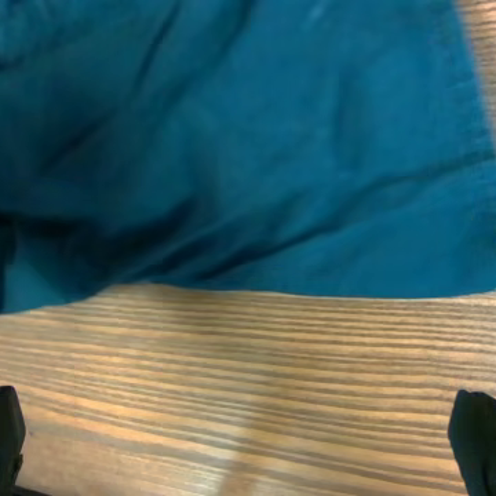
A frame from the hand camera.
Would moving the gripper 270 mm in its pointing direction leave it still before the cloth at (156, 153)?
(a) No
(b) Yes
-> a
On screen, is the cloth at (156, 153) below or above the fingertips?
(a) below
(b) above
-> b
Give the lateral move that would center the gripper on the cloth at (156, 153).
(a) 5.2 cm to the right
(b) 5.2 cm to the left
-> b
